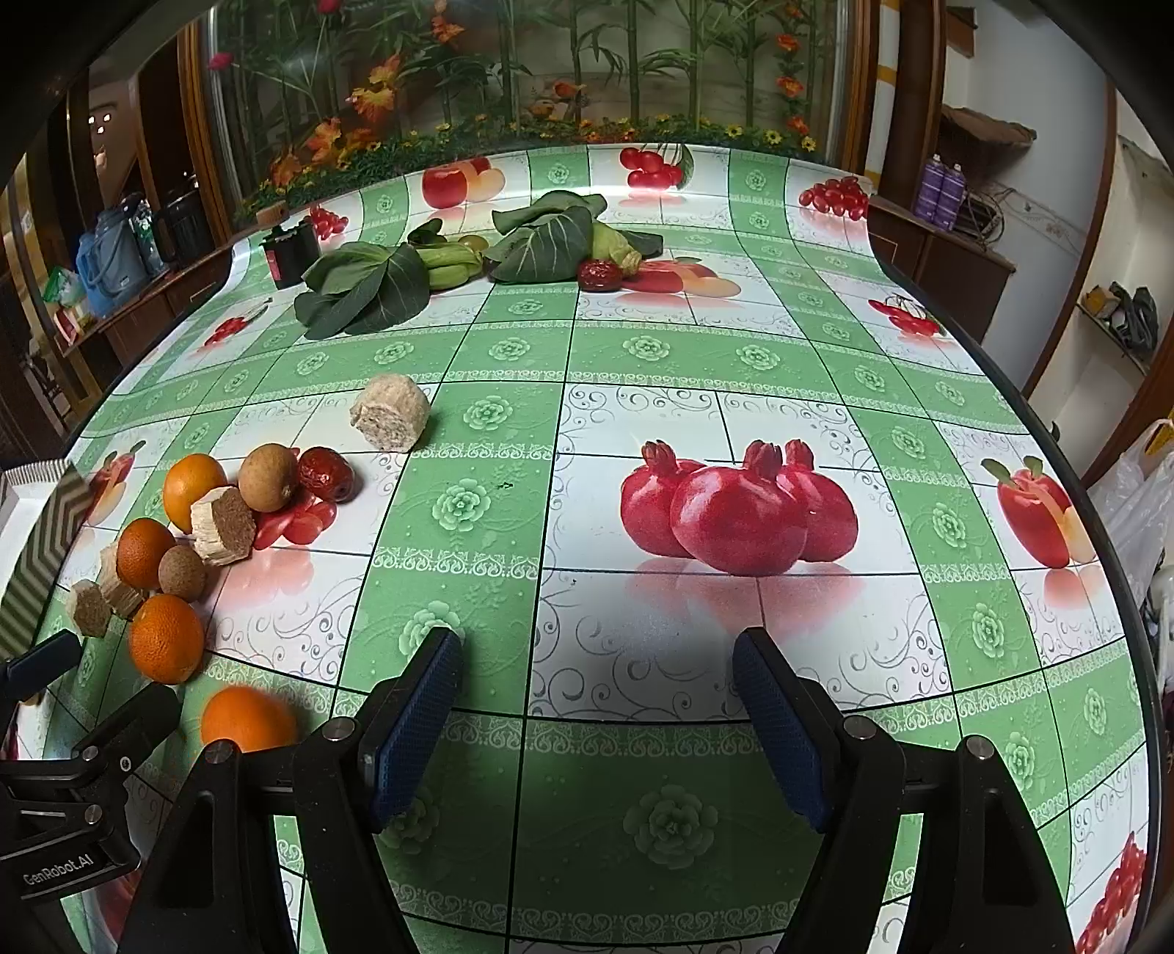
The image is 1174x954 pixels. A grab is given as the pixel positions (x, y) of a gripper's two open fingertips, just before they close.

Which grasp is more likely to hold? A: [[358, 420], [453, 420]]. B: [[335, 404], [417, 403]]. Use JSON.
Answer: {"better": "A", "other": "finger_hits_object"}

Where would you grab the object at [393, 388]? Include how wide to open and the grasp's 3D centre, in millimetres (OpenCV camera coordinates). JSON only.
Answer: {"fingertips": [[402, 474], [448, 394]], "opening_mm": 48, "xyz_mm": [-64, -36, 168]}

